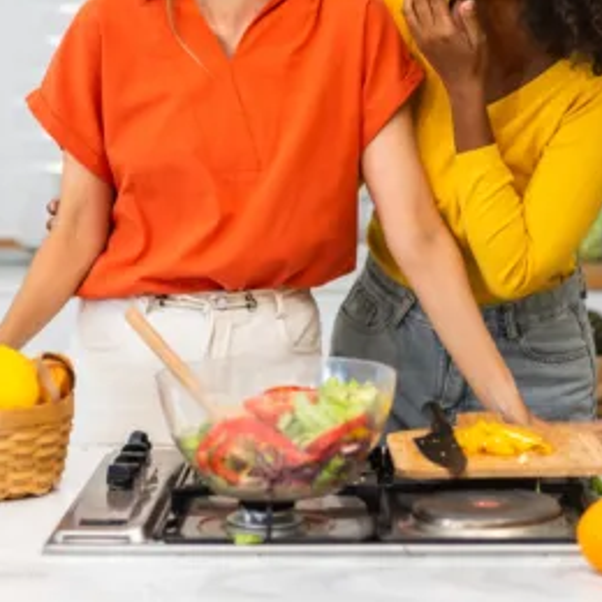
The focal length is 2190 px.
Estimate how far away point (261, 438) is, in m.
2.27
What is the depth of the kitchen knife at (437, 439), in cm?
231.9
